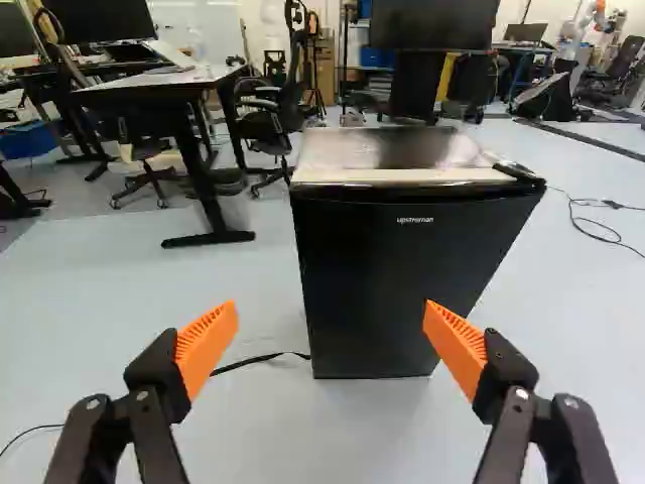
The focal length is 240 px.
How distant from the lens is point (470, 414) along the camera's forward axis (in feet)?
2.670

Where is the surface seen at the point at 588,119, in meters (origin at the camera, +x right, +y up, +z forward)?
(4.567, 2.381, 4.130)

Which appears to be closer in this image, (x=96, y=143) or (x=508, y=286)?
(x=508, y=286)

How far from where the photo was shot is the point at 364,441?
750 mm

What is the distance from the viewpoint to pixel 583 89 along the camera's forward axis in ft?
16.922

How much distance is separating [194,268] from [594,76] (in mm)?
8700

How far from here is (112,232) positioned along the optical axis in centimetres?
154.2

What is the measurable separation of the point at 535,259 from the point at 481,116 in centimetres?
346.3

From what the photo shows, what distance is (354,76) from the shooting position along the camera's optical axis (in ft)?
13.615

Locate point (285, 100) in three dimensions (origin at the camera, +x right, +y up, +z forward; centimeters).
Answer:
(-30.6, 98.5, 154.9)

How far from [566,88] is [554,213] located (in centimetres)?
353.0

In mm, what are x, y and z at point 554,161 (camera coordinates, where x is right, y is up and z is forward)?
(2582, 1054, 2744)

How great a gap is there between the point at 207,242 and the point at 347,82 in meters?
4.133

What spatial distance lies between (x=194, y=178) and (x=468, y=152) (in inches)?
42.61

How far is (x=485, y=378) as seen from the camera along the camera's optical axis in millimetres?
112

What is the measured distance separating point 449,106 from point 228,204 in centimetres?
357.7

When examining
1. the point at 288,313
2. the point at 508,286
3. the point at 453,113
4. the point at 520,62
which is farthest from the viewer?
the point at 520,62

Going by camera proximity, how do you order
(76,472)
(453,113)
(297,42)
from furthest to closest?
1. (453,113)
2. (297,42)
3. (76,472)

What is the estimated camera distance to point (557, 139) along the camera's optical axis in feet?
11.007

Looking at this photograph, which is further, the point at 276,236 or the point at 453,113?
the point at 453,113

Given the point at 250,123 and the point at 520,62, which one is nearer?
the point at 250,123

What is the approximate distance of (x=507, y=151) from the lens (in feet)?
9.753

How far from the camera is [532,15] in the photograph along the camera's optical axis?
4482mm
